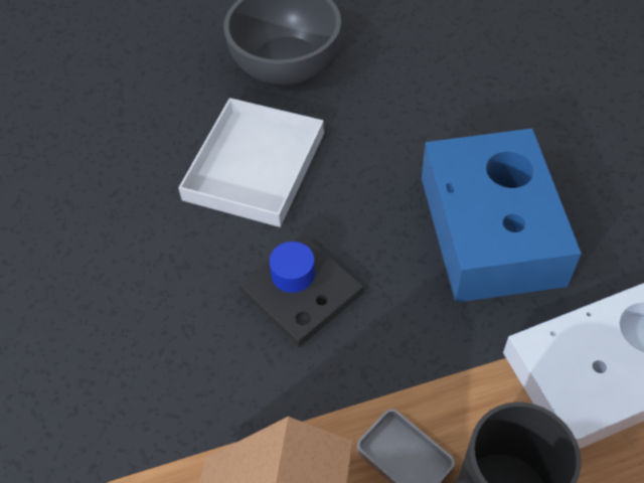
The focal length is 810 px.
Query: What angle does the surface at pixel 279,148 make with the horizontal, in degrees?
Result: 0
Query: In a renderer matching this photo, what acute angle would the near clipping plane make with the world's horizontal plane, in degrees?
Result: 35
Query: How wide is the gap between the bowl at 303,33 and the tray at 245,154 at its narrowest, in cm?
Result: 3
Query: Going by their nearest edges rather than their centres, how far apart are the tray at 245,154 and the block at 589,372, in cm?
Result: 22
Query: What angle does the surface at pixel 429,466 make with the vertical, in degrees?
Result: 90
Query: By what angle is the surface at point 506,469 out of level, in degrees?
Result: 0
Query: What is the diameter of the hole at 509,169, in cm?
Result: 4
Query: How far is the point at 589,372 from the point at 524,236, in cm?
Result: 12
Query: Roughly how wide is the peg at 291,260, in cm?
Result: 4
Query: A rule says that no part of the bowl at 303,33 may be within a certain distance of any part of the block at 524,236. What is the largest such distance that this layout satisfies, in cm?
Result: 15
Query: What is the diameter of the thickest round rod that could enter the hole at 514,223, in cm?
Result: 2
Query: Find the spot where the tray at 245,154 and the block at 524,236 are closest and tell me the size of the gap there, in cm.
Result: 10
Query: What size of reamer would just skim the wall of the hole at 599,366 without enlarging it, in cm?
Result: 1
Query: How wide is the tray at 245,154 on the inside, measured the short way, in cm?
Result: 9
